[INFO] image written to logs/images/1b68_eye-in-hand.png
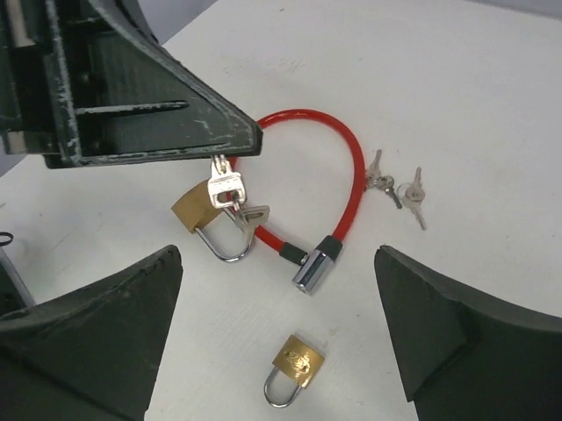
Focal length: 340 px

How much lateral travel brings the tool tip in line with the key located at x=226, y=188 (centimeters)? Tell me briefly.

Close to 2.6 cm left.

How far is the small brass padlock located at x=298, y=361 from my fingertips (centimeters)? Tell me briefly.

roughly 18.9 cm

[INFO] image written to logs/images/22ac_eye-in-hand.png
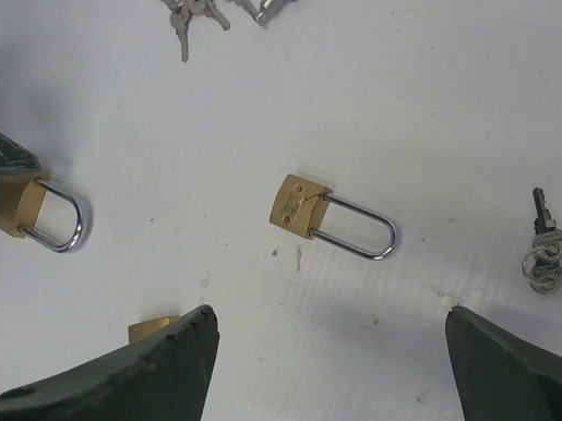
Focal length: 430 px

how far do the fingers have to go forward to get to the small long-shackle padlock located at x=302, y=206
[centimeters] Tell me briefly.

About 8.8 cm, forward only.

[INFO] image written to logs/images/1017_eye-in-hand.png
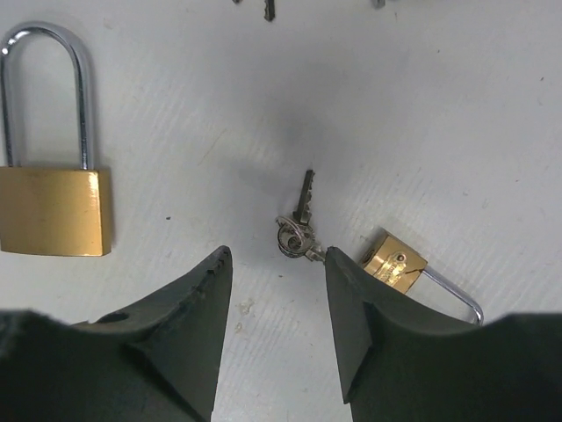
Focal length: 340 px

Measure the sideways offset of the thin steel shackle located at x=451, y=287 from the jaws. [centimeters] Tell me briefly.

Maybe 9.3 cm right.

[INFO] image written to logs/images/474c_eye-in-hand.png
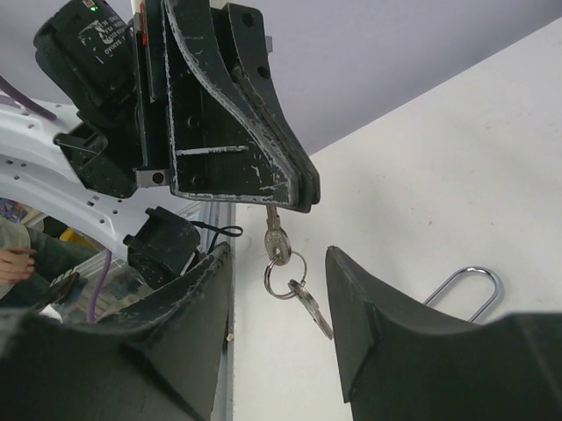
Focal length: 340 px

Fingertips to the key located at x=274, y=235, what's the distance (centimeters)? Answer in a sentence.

Distance is 0.8 cm.

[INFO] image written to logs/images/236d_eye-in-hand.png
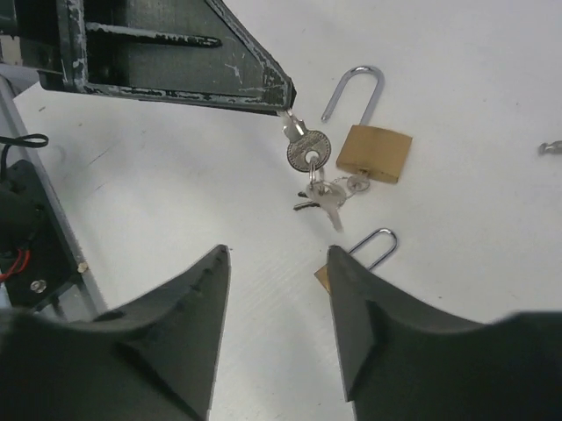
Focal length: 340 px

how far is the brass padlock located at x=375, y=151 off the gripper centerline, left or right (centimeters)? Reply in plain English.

8.3 cm right to line up with the brass padlock located at x=375, y=151.

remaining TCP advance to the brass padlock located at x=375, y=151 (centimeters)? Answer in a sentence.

It's 15.3 cm.

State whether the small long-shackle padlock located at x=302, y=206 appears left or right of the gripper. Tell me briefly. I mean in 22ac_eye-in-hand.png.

From what I can see, left.

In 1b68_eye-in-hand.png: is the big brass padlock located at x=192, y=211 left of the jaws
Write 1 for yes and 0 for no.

1

